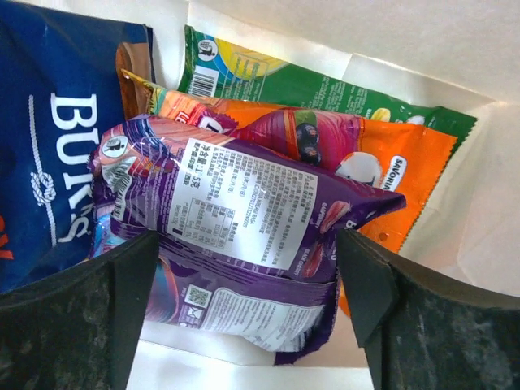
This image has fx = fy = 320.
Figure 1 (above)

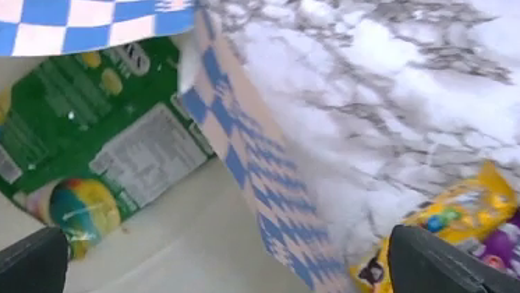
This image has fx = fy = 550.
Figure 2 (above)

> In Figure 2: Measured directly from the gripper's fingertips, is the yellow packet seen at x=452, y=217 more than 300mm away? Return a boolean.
false
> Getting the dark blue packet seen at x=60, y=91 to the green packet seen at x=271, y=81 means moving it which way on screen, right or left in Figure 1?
right
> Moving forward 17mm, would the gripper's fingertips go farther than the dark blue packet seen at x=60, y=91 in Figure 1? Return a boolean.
false
